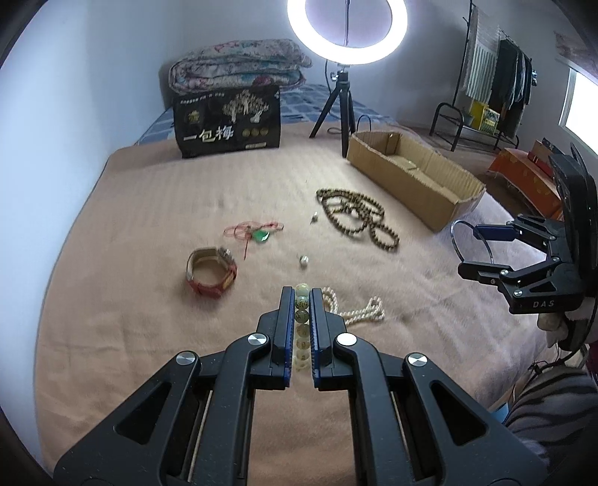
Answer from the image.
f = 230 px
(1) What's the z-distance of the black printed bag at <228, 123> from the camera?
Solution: About 442 mm from the camera.
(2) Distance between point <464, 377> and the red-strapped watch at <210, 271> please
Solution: Best guess: 321 mm.
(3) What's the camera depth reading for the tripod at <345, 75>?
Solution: Somewhere near 417 mm.
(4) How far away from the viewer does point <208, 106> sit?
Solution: About 405 mm from the camera.
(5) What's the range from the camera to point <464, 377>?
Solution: I'd say 171 mm.
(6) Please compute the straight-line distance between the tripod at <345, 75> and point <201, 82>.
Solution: Just about 855 mm.
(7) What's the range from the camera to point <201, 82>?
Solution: Approximately 883 mm.
